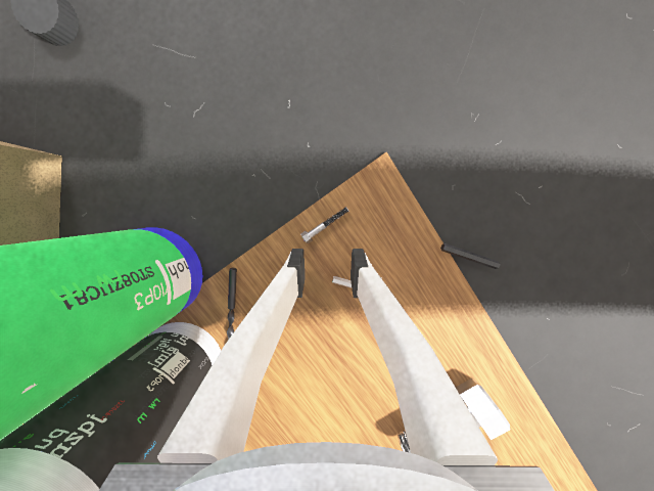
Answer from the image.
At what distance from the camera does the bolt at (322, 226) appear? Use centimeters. The bolt at (322, 226) is at a depth of 16.6 centimeters.
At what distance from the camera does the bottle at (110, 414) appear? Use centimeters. The bottle at (110, 414) is at a depth of 11.0 centimeters.
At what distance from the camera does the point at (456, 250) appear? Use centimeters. The point at (456, 250) is at a depth of 16.8 centimeters.
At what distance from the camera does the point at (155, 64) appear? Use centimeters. The point at (155, 64) is at a depth of 15.8 centimeters.
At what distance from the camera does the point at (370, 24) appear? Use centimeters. The point at (370, 24) is at a depth of 15.2 centimeters.
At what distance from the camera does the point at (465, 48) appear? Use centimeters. The point at (465, 48) is at a depth of 15.3 centimeters.
